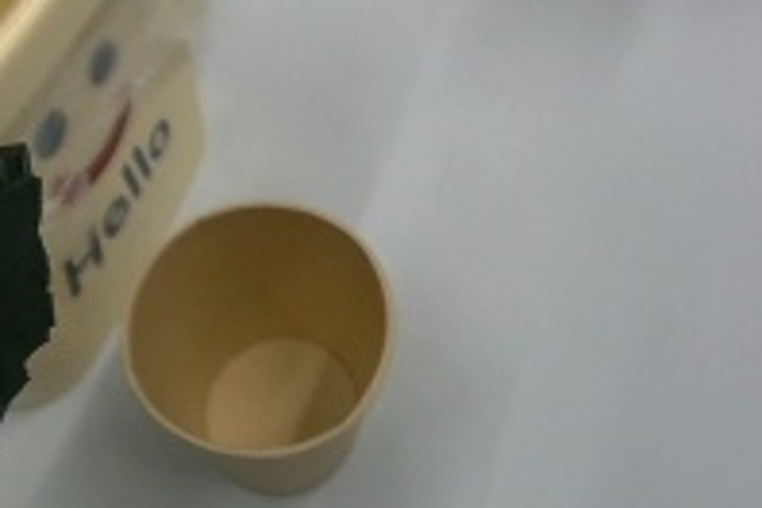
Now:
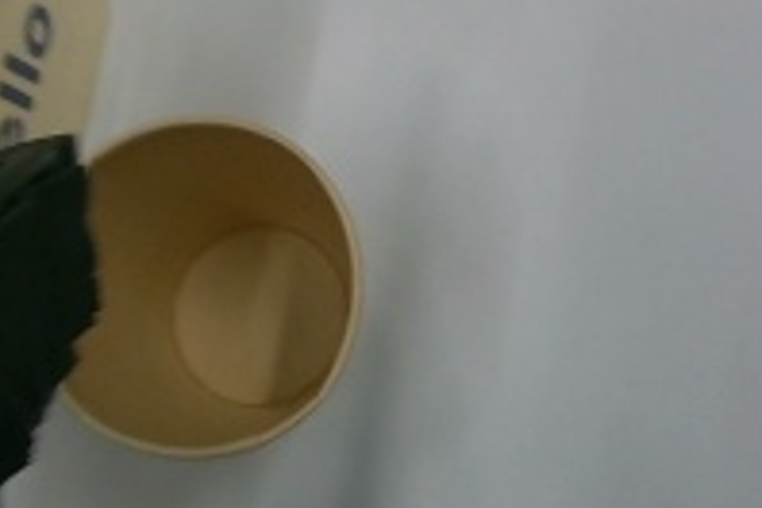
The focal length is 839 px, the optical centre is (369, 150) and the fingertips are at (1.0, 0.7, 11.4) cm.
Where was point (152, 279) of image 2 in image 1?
[199, 355]
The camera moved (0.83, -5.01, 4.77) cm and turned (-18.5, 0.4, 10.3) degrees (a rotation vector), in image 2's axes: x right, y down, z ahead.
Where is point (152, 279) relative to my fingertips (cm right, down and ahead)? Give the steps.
Same point in image 1: (199, 355)
Lens distortion: small
Corrected for the turn = (199, 355) rotated by (18.5, -0.4, -10.3) degrees = (212, 108)
Disparity in y = 108 - 279 = -171 px
Pixels from centre = 108 - 150 = -42 px
Depth = (focal length * move down - pixels from centre * move ahead) / disparity = (839 * (-5.01) - (-42) * 4.77) / (-171) = (-4203.39 - (-200.34)) / (-171) = -4003.05 / (-171) = 23.4 cm
Right of the camera = (x - centre x) * depth / focal length = (152 - 369) * 23.4 / 839 = -6.1 cm
Down from the camera = (y - centre y) * depth / focal length = (279 - 150) * 23.4 / 839 = 3.6 cm
From the fingertips = (right, down, depth) - fingertips = (-6.1, 3.6, 23.4) - (1.0, 0.7, 11.4) = (-7.1, 2.9, 12.0) cm
If I closed now, would that point be between the fingertips? no
